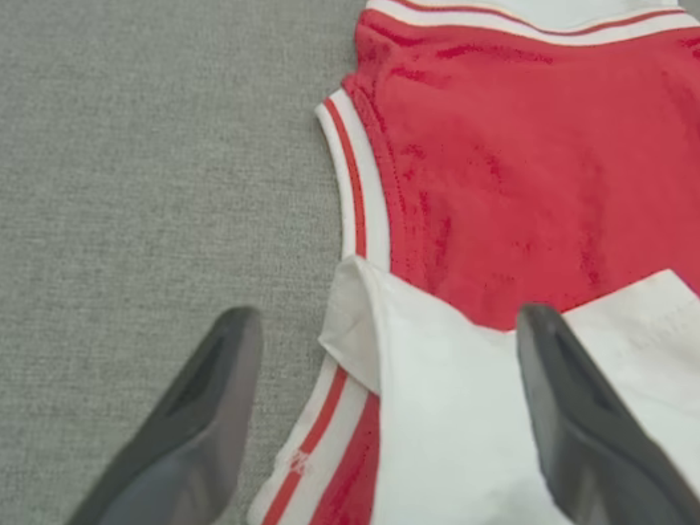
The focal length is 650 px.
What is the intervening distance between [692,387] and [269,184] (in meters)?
0.145

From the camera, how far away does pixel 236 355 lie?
0.094 metres

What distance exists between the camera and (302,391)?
18.1cm

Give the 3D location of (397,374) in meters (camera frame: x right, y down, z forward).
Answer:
(0.011, 0.026, 0.151)

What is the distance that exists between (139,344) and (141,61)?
4.98 inches

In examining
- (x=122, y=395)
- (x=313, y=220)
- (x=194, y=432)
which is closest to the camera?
(x=194, y=432)

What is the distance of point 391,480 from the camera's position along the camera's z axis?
0.140 metres

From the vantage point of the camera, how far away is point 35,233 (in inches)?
7.93

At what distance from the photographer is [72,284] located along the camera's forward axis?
192 millimetres

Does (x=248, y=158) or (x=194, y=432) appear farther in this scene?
(x=248, y=158)

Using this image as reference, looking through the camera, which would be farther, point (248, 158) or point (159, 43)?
point (159, 43)

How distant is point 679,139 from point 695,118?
0.046 ft

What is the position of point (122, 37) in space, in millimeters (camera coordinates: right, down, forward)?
(-92, -91, 264)

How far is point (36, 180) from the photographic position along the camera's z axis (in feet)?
0.701

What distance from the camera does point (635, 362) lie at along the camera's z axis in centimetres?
18.2

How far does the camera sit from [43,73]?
24.6 centimetres

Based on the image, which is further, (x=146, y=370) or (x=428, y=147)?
(x=428, y=147)

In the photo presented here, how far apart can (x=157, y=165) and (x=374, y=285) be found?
0.100 metres

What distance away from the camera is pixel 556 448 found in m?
0.083

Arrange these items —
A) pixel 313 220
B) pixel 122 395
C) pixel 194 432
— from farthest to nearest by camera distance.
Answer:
1. pixel 313 220
2. pixel 122 395
3. pixel 194 432

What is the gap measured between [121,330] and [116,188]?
0.054 meters

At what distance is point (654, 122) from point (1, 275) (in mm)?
245

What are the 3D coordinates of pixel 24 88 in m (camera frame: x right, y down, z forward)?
(-0.120, -0.064, 0.239)
